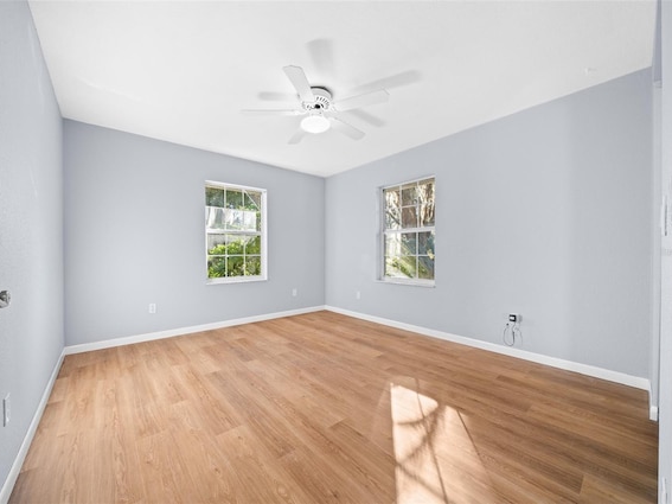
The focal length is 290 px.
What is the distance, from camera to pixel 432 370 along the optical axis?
2648 mm

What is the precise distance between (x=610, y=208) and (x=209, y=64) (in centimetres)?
347

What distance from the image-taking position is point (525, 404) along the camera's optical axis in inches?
82.2

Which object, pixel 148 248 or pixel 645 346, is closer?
pixel 645 346

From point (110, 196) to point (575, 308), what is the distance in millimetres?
4925

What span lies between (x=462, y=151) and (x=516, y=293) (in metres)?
1.71

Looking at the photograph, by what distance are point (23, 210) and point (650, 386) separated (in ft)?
13.9

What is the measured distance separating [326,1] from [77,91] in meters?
2.40

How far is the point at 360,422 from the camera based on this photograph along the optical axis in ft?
6.02

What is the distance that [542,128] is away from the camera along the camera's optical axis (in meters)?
2.88

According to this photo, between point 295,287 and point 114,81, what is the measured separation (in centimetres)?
357

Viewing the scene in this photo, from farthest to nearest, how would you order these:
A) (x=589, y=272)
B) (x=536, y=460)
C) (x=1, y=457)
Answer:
(x=589, y=272), (x=536, y=460), (x=1, y=457)

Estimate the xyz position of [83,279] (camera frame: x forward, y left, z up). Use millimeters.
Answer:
(3034, 2801, -301)

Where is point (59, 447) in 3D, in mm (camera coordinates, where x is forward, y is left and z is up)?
(1539, 1560, -1101)

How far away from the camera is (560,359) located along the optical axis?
9.02 feet

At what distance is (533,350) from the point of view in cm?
291

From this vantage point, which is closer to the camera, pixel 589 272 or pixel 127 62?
pixel 127 62

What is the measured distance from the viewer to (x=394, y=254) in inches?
175

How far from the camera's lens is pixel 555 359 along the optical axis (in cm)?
277

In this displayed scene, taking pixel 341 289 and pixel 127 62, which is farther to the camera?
pixel 341 289

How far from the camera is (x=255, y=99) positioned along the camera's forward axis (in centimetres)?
263

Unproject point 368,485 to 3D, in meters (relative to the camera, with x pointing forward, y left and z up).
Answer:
(1.35, -0.14, -1.09)

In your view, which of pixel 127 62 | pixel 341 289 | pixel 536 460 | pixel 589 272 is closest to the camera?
pixel 536 460
